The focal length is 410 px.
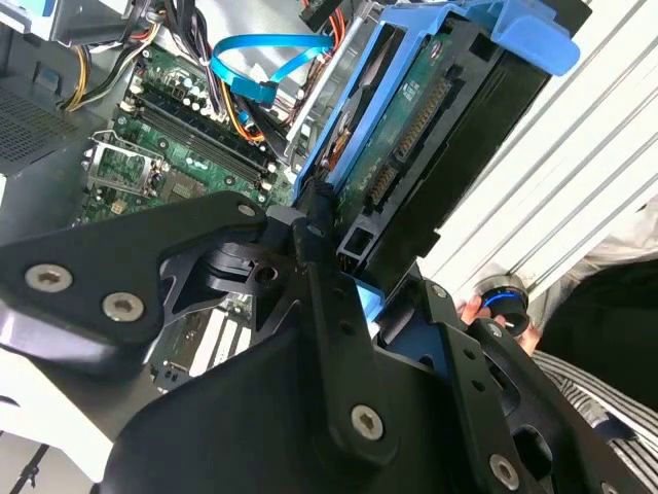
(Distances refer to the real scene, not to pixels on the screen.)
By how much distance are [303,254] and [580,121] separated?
0.428 m

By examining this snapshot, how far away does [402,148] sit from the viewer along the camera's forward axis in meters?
0.112

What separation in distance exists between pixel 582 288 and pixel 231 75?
804mm

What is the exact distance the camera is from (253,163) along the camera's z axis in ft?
1.326

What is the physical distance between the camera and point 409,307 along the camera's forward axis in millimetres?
124

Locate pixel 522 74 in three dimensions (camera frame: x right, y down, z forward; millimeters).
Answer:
(46, -40, 96)

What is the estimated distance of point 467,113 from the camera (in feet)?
0.332

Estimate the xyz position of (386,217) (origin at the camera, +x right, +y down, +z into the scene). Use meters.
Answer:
(0.017, -0.008, 0.118)

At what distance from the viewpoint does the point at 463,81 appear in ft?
0.325

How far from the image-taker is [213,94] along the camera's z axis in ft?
1.115

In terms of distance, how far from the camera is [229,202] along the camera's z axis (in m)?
0.108

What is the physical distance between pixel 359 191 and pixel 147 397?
8.3cm

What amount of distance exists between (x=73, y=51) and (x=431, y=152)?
41.0cm

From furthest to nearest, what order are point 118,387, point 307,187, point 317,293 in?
1. point 307,187
2. point 317,293
3. point 118,387

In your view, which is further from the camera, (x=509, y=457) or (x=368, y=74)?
(x=368, y=74)

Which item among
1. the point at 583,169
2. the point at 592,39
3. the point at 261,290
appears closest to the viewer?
the point at 261,290

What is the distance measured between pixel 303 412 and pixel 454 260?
466 millimetres

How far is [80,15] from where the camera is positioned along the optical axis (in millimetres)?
254

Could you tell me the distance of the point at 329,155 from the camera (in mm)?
173

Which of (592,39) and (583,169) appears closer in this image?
(592,39)

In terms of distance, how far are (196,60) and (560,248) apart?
1.471 feet

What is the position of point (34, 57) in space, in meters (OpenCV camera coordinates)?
(-0.276, -0.177, 0.381)
